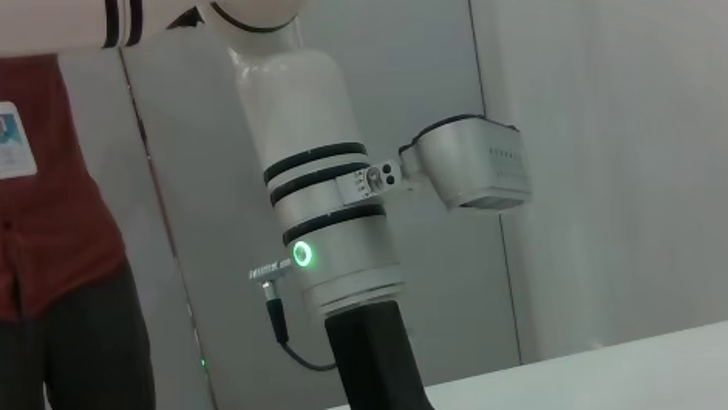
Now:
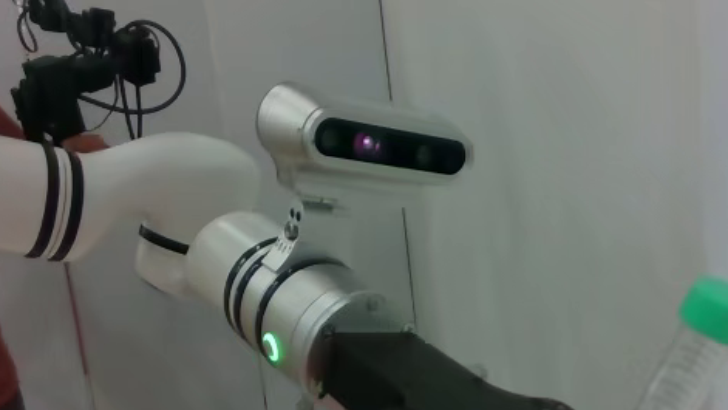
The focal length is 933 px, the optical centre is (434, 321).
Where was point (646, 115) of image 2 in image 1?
out of view
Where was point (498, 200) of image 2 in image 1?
[583, 47]
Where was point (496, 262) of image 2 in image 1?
[582, 115]
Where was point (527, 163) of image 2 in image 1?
[615, 2]
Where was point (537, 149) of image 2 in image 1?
out of view
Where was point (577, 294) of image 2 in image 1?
[671, 142]
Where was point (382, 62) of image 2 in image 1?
out of view
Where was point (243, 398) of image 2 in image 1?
hidden
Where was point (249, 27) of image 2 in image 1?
out of view
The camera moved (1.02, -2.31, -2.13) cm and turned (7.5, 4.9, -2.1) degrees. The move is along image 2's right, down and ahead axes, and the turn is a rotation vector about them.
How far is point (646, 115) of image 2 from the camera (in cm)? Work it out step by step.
Same point in image 1: out of view, so can't triangulate
Depth: about 101.4 cm
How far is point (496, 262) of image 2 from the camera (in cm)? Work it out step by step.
Same point in image 1: (582, 115)
Lens distortion: small
Without the rotation = (582, 115) rotated by (-7.5, -4.9, 2.1) degrees = (504, 246)
Shift in y = 246 - 262 = -16 px
Pixels from centre = 246 - 321 = -75 px
Depth = (focal length * move down - pixels from centre * move ahead) / shift = (933 * (-2.31) - (-75) * (-2.13)) / (-16) = (-2155.23 - 159.75) / (-16) = -2314.98 / (-16) = 144.7 cm
